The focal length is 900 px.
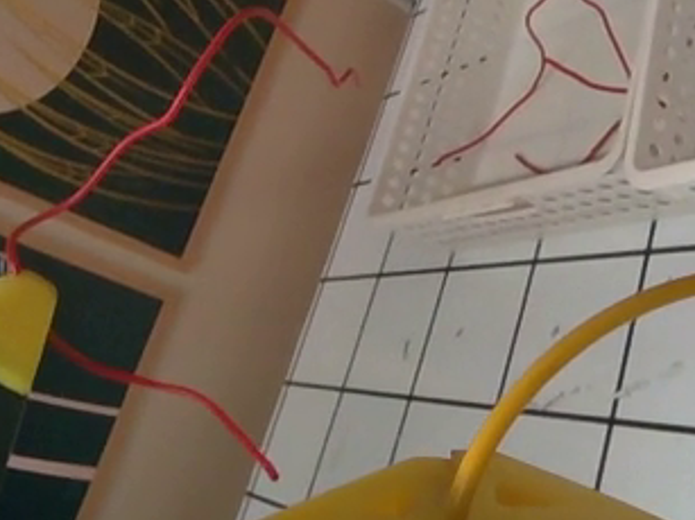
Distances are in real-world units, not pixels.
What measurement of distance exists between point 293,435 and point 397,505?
2.362ft

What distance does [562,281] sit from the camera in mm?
566

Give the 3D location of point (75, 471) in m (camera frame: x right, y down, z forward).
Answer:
(-0.233, 0.181, 0.819)

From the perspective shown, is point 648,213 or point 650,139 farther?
point 648,213

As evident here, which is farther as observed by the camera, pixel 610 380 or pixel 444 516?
pixel 610 380

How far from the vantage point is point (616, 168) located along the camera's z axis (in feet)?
1.467

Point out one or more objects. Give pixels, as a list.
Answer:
- yellow cable (571, 340)

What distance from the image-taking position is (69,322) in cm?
82.6

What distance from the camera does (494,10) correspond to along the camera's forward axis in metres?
0.726

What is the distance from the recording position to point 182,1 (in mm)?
898

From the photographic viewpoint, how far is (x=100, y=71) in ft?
2.800

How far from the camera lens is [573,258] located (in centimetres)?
56.2

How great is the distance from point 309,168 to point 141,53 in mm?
205

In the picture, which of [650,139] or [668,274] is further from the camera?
[668,274]

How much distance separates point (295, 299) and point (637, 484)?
20.41 inches

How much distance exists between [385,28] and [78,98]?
1.173 ft

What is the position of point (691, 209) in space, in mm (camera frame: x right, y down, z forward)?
(193, -28, 486)

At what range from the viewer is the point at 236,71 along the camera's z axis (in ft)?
3.023
